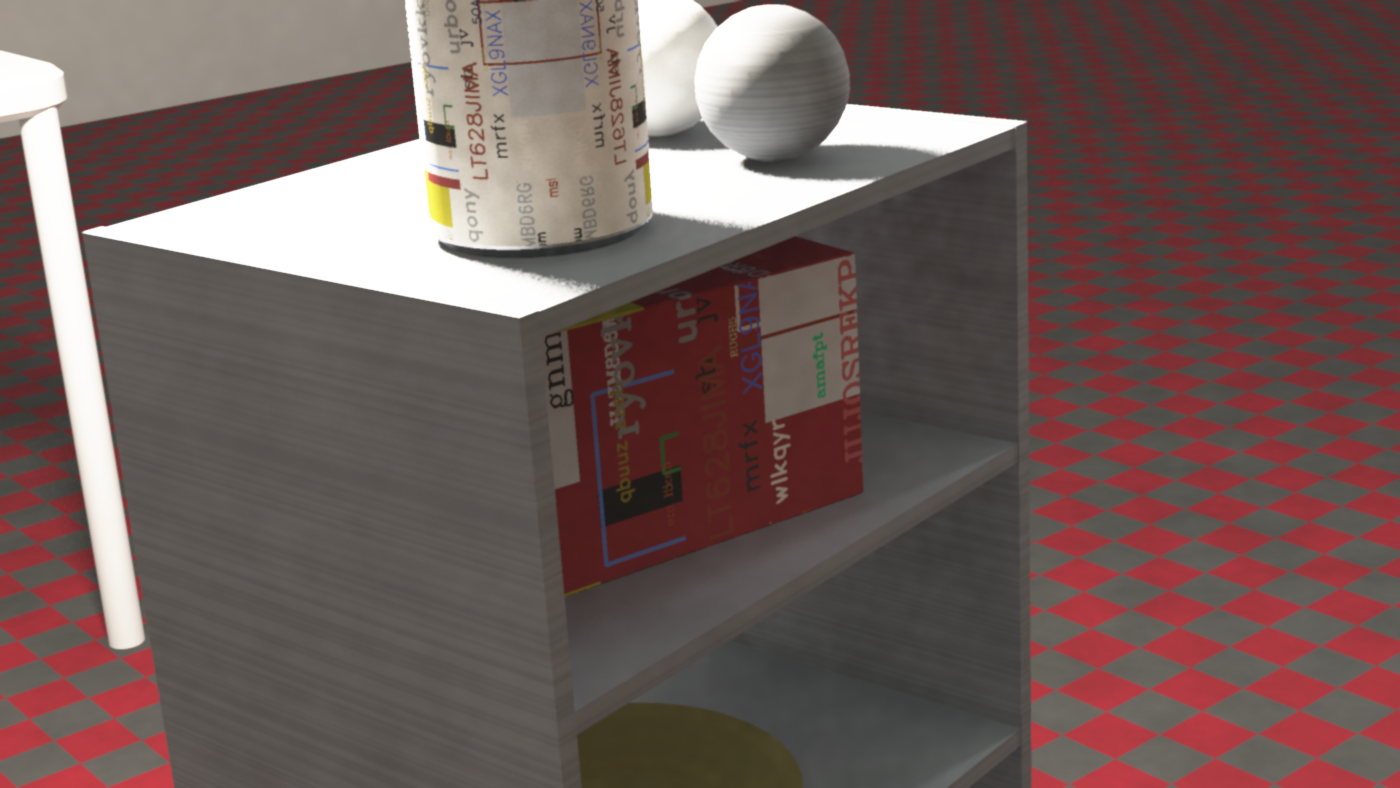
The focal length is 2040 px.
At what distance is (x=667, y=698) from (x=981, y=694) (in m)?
0.141

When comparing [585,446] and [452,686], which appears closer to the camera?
[452,686]

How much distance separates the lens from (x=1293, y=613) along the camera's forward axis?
61.33 inches

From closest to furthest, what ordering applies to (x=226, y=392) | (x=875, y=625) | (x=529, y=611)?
(x=529, y=611) < (x=226, y=392) < (x=875, y=625)

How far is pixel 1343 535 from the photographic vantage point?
1.687 meters

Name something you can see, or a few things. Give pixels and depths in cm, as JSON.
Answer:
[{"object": "ball", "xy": [772, 83], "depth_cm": 71.9}]

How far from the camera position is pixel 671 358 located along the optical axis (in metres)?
0.717

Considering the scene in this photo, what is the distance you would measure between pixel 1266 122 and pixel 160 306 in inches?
106.56

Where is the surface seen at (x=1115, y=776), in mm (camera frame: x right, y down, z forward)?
(275, 253, 1348)

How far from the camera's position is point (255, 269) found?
2.153 ft

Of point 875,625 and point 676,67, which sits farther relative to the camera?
point 875,625

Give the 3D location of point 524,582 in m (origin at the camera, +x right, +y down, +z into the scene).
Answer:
(-0.053, 0.057, 0.618)

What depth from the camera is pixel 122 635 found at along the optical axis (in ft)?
5.313

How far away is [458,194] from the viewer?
644 mm

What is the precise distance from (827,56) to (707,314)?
4.02 inches

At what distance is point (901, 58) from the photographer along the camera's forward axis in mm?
3856

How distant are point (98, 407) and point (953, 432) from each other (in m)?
0.913

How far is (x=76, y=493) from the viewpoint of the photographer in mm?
1955
